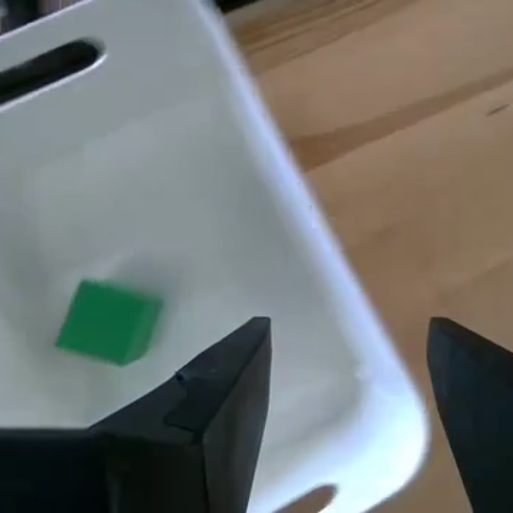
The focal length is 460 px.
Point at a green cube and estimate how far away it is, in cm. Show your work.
Position in the image: (109, 321)
Endpoints: (69, 309), (152, 334)
Apparent span = √((152 - 69)² + (334 - 309)²) = 87 px
Real span ≈ 3.8 cm
Depth = focal length · real span / apparent span = 460 · 3.8 / 87 = 20.1 cm
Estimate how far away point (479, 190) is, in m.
0.251
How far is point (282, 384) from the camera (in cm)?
23.0
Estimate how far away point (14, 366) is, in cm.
18.7
